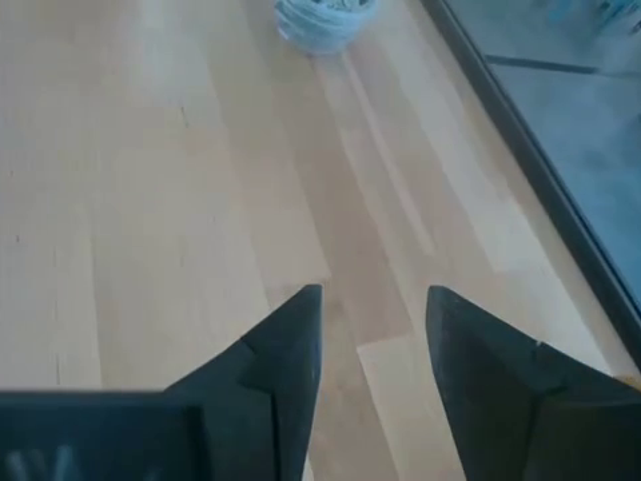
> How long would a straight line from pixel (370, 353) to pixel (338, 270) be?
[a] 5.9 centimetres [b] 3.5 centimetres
a
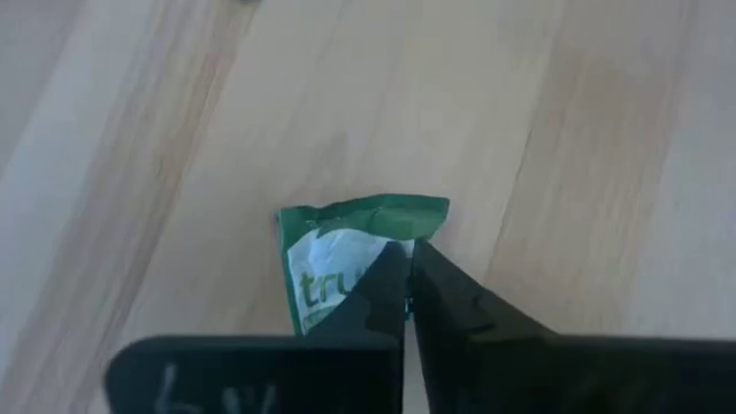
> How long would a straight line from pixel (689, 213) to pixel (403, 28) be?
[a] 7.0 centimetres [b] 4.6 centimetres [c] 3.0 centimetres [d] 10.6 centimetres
d
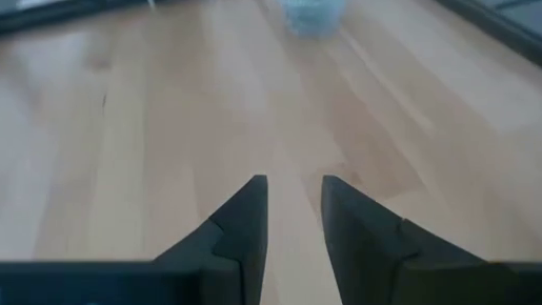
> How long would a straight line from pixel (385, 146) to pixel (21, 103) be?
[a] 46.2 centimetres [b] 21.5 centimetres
a
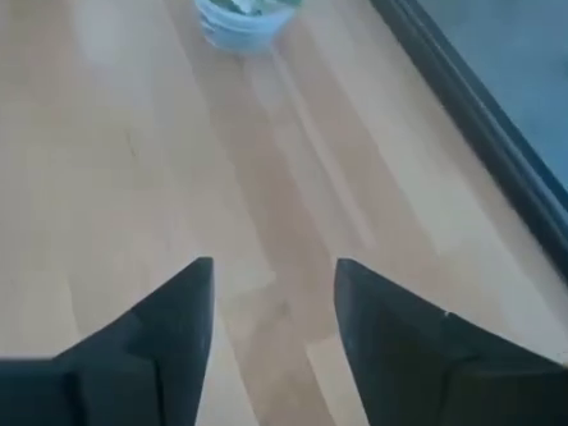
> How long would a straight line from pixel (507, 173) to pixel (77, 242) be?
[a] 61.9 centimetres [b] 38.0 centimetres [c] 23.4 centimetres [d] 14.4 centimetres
b
